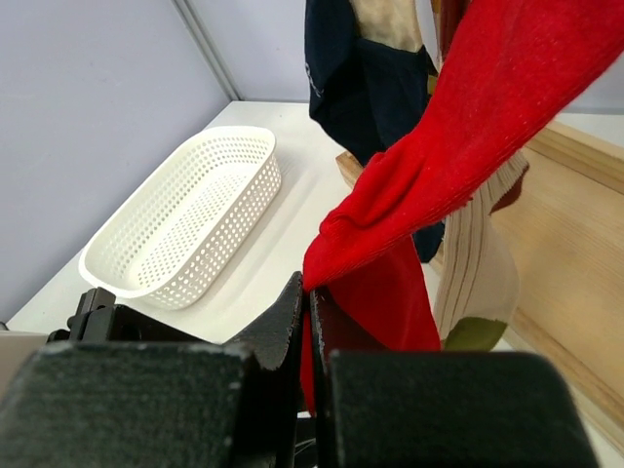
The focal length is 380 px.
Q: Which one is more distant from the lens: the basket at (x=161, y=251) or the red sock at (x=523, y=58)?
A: basket
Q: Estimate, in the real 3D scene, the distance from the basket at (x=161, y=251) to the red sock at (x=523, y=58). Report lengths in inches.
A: 26.3
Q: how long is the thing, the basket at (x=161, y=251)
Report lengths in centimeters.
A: 34.2
